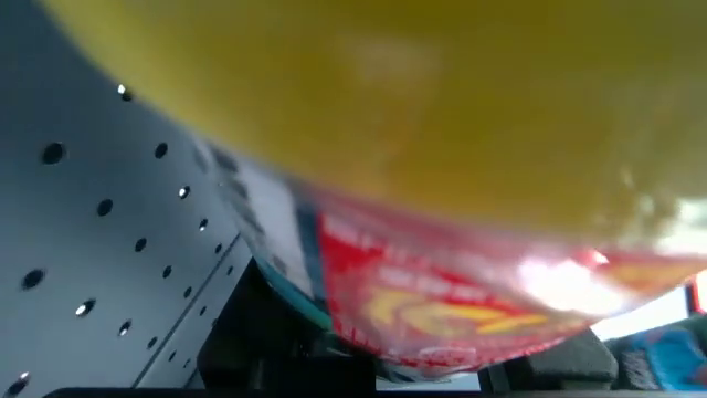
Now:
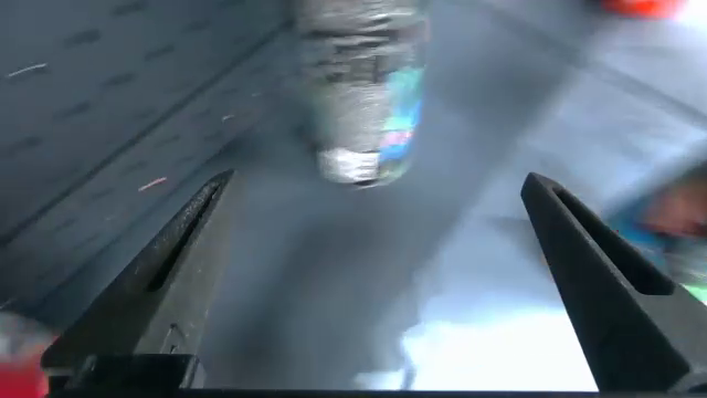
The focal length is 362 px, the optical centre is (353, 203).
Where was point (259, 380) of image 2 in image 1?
out of view
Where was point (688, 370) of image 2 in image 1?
on the gripper
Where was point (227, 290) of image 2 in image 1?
out of view
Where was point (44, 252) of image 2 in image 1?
out of view
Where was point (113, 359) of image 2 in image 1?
on the gripper
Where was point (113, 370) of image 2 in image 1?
on the gripper
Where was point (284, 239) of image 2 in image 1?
out of view
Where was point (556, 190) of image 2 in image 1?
on the gripper
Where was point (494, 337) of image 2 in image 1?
out of view
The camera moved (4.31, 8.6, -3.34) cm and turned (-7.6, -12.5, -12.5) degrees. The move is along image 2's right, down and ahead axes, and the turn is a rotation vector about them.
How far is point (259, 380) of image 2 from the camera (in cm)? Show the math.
Match in image 1: out of view, so can't triangulate
Depth by eye ≈ 19.8 cm
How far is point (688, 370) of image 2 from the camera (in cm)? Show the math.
Match in image 1: it moves with the camera, so can't triangulate
Depth by eye ≈ 6.2 cm
